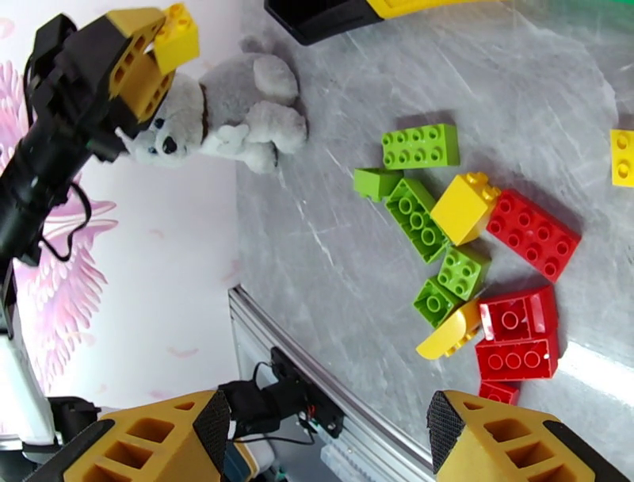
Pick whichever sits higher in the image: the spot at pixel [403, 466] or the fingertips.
the fingertips
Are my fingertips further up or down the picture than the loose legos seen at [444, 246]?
down
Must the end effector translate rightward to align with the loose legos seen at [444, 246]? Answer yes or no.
yes
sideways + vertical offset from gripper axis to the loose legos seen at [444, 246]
8.5 centimetres to the right, then 2.7 centimetres down
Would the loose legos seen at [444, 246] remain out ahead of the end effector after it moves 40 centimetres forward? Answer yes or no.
no
